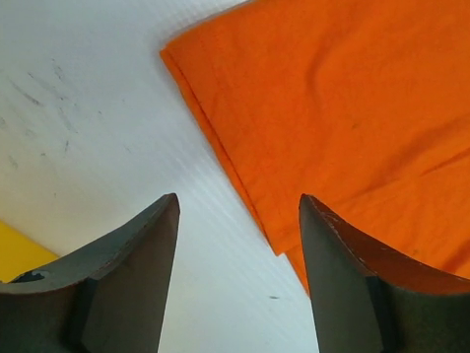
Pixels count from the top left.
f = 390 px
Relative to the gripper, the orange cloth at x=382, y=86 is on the right.
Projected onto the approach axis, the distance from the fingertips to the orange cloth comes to 8.0cm.
